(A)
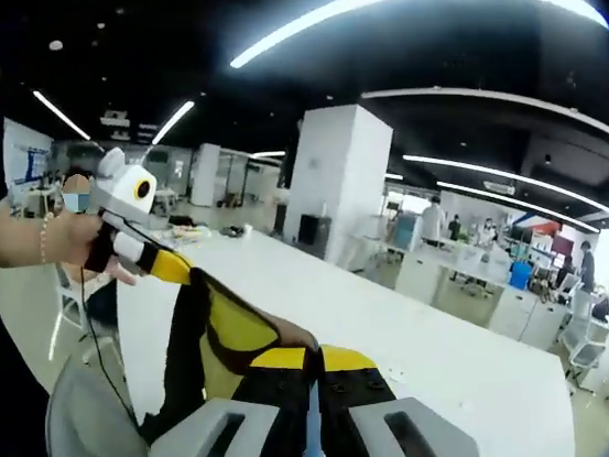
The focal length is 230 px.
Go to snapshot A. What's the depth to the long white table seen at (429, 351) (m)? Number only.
0.61
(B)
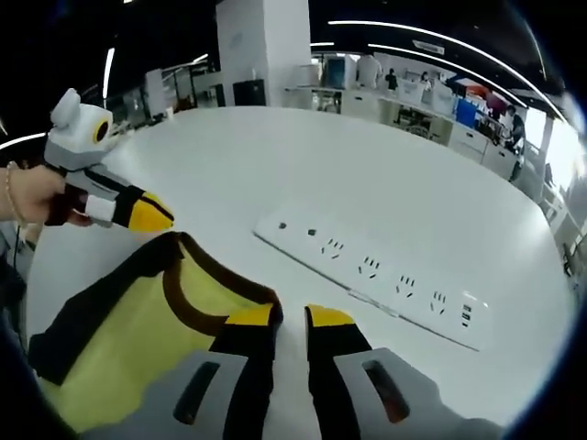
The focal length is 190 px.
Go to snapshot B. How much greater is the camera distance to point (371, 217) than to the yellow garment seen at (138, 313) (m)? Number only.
0.09
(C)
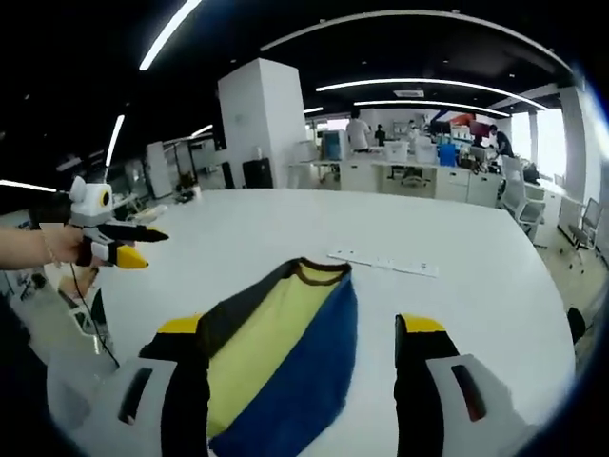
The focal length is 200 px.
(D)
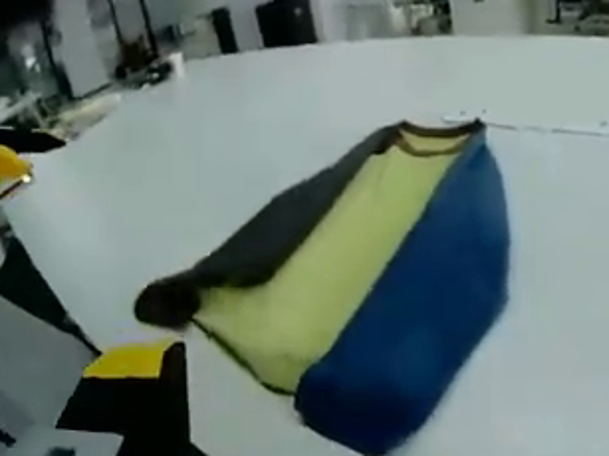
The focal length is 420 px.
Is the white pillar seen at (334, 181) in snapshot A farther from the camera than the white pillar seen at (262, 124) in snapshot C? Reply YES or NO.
YES
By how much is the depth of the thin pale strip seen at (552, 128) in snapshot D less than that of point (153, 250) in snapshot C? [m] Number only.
0.19
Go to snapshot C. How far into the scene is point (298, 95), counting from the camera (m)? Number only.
2.96
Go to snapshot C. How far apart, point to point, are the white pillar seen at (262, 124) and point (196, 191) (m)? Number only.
1.60
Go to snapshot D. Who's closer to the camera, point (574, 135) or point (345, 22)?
point (574, 135)
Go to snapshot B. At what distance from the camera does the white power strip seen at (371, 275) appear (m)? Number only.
0.17
